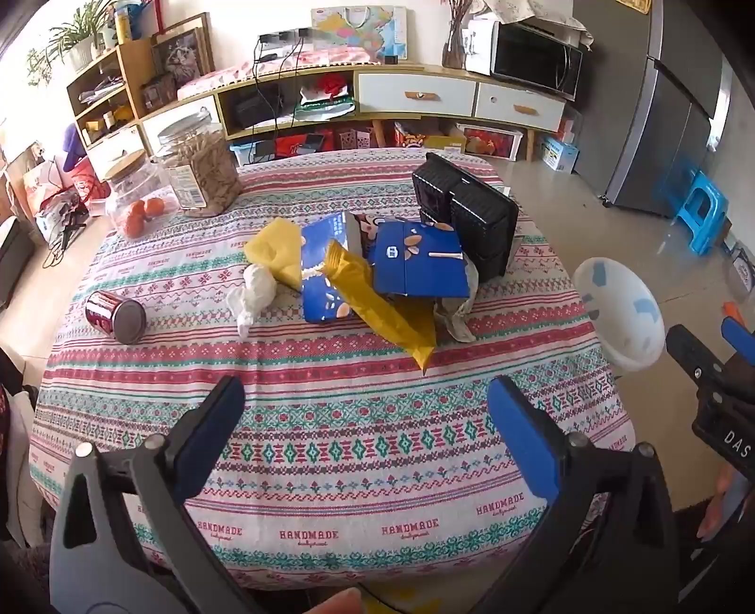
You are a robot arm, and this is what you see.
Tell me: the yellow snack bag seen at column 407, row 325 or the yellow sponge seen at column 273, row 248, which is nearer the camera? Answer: The yellow snack bag.
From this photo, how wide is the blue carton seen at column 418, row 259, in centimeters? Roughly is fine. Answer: Approx. 7 centimeters.
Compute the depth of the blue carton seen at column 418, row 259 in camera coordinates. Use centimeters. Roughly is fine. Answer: Approx. 22 centimeters.
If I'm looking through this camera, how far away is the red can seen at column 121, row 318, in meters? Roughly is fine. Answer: Approx. 0.23 meters.
